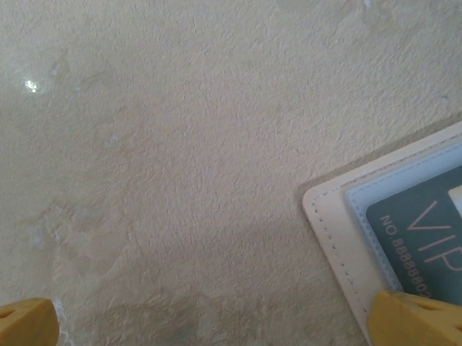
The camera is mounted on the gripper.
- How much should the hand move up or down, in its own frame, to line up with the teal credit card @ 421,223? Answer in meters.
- 0.023m up
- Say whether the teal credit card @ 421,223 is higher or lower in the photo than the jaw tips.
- higher
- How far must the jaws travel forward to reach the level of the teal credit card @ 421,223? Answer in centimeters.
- ~1.0cm
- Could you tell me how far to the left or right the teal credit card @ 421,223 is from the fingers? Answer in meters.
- 0.062m right
